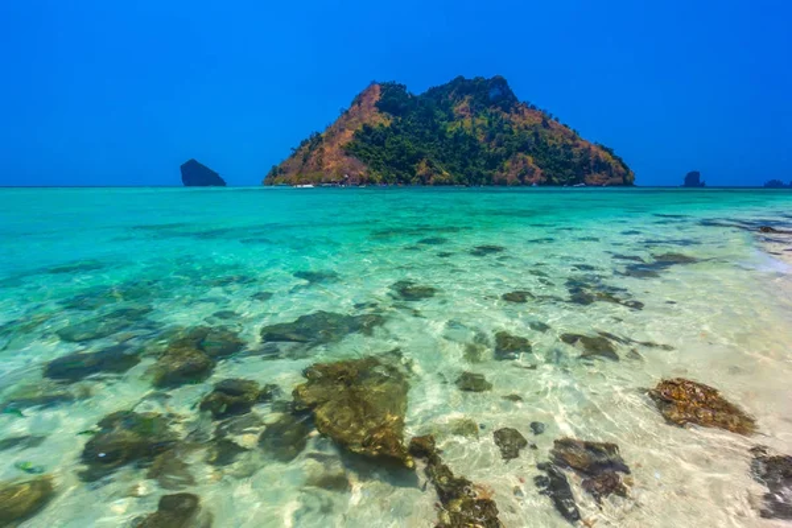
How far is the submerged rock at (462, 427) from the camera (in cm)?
473.4
